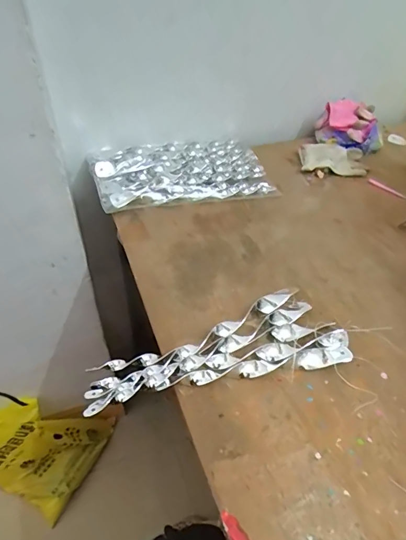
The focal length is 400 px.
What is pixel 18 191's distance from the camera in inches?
24.17

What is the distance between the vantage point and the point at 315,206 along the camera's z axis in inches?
27.38

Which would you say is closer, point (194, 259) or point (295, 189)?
point (194, 259)

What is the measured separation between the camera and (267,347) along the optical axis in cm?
45.3

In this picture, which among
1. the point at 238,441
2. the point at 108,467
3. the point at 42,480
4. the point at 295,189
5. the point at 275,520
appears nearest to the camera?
the point at 275,520

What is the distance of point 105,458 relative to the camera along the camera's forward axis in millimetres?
1104

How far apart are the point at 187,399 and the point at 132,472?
805mm

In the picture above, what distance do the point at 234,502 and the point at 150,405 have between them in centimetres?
84.9

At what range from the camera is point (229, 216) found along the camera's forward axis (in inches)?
26.20

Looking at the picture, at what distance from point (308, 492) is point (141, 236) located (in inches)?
16.40

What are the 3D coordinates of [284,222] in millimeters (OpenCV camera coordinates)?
(133, -78, 655)

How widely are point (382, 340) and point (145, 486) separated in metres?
0.86

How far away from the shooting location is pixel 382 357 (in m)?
0.47

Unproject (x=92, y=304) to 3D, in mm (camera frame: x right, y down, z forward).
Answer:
(-227, 72, 831)

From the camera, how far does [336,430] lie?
409mm

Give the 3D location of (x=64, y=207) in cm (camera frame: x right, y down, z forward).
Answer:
(-21.7, -9.9, 63.0)

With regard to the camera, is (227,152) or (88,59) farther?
(88,59)

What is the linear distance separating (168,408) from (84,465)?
0.26 metres

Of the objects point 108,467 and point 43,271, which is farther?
point 108,467

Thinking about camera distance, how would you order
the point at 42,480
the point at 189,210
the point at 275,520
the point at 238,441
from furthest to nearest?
the point at 42,480 → the point at 189,210 → the point at 238,441 → the point at 275,520

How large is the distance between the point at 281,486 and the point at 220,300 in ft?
0.76

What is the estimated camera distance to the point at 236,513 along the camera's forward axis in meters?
0.35

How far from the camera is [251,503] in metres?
0.36
